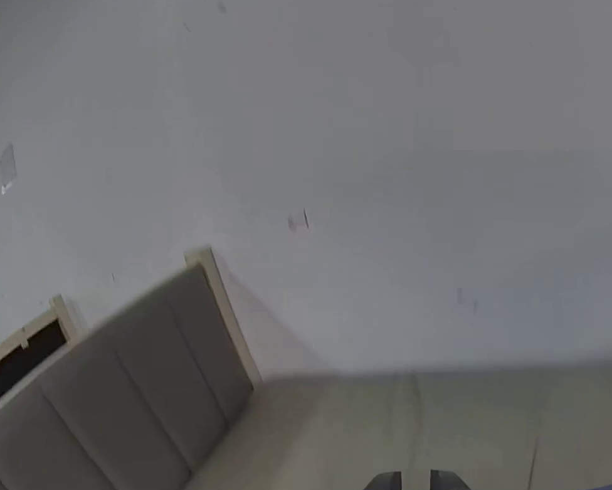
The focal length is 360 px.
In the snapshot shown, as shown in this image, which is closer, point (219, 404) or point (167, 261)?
point (219, 404)

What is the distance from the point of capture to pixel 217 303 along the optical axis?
0.87 m

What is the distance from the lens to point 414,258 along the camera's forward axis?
69.6 centimetres

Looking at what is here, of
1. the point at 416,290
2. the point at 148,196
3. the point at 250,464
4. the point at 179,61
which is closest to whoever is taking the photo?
the point at 250,464

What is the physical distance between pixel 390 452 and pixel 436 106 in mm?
628

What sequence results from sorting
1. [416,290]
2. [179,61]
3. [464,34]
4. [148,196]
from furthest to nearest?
[148,196], [179,61], [416,290], [464,34]

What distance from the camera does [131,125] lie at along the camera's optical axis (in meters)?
0.91

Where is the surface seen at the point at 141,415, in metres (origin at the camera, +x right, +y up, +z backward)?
(-0.334, -0.292, -0.598)

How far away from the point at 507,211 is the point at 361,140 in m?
0.31

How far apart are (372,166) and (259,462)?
61.2 centimetres

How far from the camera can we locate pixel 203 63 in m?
0.77

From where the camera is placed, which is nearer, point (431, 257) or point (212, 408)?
point (431, 257)

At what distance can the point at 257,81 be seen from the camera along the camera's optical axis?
2.406 feet

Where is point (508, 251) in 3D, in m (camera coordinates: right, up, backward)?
(0.382, 0.000, -0.609)

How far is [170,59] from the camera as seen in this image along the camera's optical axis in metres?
0.81

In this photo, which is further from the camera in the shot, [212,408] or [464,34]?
[212,408]

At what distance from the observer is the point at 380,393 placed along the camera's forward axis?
708 mm

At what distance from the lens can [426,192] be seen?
652 mm

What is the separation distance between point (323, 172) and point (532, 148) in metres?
0.40

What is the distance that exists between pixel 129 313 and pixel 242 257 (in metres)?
0.30

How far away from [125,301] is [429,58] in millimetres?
1093

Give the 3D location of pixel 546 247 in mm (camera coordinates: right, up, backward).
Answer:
(448, 14, -573)

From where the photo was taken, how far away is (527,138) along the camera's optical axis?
0.54m
